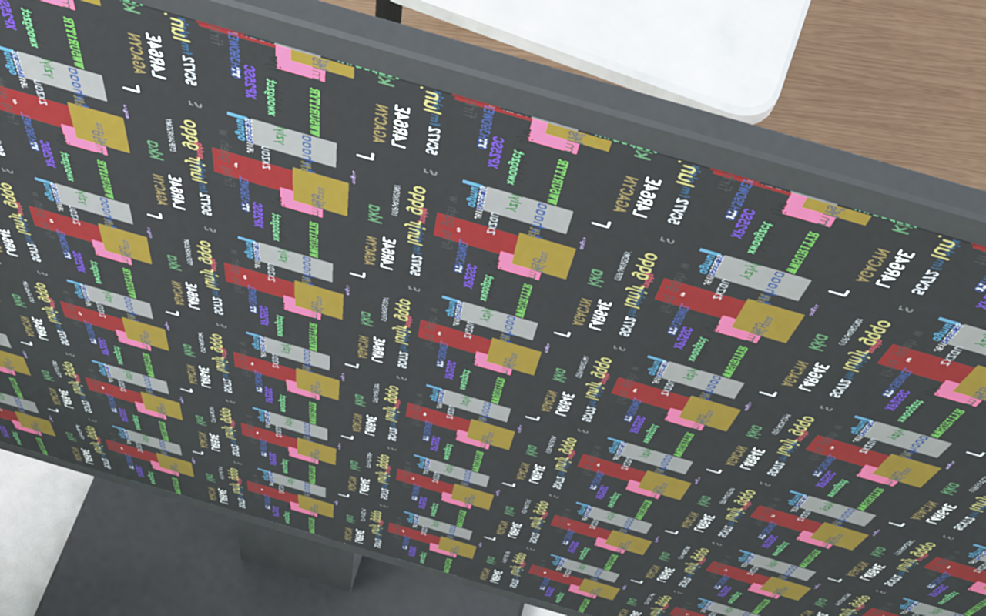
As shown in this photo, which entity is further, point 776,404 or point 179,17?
point 776,404

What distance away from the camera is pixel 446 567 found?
22.81 inches

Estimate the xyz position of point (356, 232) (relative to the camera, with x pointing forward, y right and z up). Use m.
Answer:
(0.366, -0.035, 0.020)

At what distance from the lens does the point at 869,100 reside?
2.013 metres

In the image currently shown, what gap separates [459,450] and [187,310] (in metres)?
0.102

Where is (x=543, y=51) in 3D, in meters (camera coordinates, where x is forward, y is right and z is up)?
(1.425, 0.051, 0.258)

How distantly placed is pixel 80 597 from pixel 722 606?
1.017ft

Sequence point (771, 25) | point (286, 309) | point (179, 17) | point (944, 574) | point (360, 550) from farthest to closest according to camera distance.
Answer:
point (771, 25) → point (360, 550) → point (944, 574) → point (286, 309) → point (179, 17)

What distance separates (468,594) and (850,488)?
305 millimetres

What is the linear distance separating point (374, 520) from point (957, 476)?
0.784ft

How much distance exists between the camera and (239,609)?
67.1 cm

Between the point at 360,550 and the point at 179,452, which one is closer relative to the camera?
the point at 179,452

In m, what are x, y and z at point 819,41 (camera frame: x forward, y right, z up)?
(2.053, 0.474, 0.386)

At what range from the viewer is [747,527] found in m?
0.464

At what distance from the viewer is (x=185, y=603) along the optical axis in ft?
2.196

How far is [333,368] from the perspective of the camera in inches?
17.38

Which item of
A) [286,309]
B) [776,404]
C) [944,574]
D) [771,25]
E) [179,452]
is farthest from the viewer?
[771,25]

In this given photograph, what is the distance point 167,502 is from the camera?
27.21 inches

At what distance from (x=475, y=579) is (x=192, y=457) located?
0.127 meters

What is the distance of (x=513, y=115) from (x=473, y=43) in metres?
1.705

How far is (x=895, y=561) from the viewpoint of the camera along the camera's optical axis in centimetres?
45.7

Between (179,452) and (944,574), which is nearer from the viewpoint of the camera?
(944,574)

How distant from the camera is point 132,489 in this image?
0.692 metres
